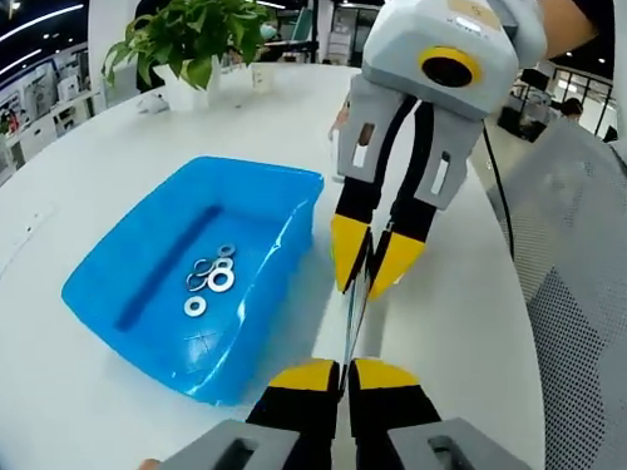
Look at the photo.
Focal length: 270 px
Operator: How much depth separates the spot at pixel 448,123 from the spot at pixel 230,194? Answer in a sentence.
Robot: Depth-wise, the spot at pixel 230,194 exceeds the spot at pixel 448,123 by 99 millimetres.
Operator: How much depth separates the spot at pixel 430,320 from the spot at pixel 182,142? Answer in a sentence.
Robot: Depth-wise, the spot at pixel 182,142 exceeds the spot at pixel 430,320 by 221 millimetres.
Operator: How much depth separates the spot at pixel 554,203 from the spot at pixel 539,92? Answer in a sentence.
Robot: Depth-wise, the spot at pixel 539,92 exceeds the spot at pixel 554,203 by 2780 millimetres.
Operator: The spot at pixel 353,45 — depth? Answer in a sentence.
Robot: In this image, the depth of the spot at pixel 353,45 is roughly 4789 millimetres.
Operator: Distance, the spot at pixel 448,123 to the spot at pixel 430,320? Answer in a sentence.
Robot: From the spot at pixel 448,123 to the spot at pixel 430,320 it is 129 millimetres.
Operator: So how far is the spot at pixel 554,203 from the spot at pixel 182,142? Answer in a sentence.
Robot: The actual distance between the spot at pixel 554,203 and the spot at pixel 182,142 is close to 537 millimetres.
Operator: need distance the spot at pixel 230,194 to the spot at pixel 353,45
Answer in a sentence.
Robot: The spot at pixel 353,45 lies at a distance from the spot at pixel 230,194 of about 6275 millimetres.
